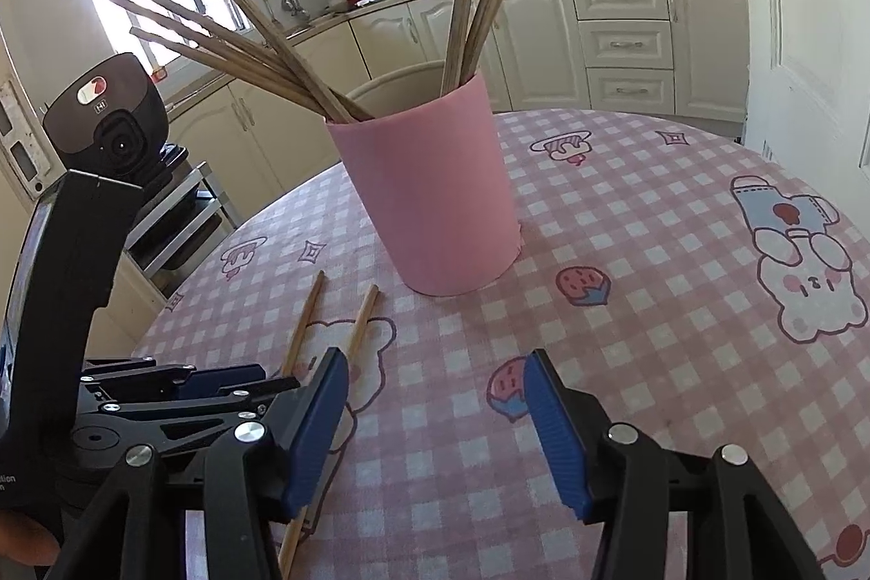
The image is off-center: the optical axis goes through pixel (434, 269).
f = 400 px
(1) x, y, z in inches of the pink cup relative to the camera (x right, y down, z forward)?
Solution: (-0.1, -1.5, 6.6)
